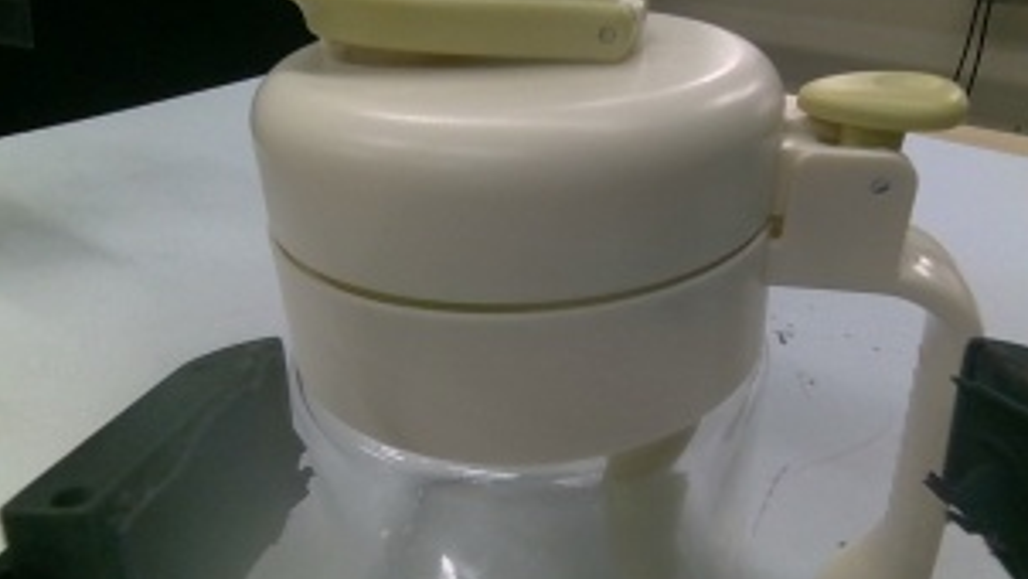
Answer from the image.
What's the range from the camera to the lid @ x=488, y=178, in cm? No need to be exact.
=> 8
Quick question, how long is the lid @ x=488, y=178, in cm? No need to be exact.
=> 7
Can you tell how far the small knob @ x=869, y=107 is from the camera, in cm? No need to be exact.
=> 10
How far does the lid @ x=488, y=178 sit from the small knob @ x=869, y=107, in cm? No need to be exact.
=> 5
